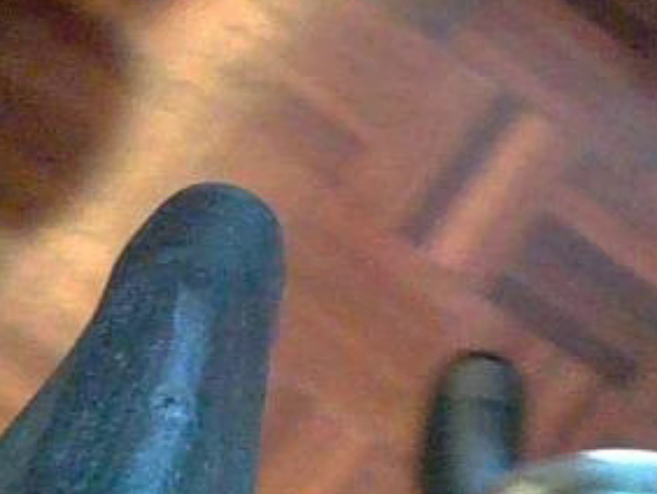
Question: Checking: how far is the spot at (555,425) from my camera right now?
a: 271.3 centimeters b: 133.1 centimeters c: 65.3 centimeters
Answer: c

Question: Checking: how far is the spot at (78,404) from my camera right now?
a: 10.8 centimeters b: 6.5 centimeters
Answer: b

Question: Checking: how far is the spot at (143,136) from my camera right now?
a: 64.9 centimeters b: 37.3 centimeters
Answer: a

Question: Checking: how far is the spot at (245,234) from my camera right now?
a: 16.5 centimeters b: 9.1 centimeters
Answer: b

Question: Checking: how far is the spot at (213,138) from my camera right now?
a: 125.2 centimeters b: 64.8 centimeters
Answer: b

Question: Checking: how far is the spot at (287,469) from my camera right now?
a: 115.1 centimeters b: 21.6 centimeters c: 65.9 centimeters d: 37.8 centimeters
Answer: c

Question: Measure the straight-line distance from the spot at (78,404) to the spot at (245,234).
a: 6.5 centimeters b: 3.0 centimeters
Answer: b

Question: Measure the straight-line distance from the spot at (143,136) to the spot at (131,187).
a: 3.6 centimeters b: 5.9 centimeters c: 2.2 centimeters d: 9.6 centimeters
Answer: a

